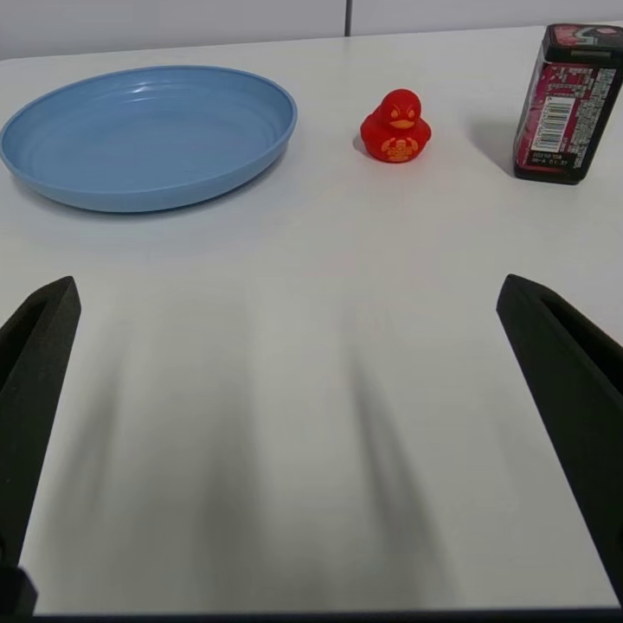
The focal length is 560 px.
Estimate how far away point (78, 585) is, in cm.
17.7
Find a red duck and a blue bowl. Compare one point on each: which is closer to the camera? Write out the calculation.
Red duck: at (394, 128), depth: about 35.8 cm
Blue bowl: at (144, 139), depth: about 41.0 cm
Depths: 35.8 < 41.0
Answer: red duck
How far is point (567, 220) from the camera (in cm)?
31.3
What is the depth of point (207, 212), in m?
0.338
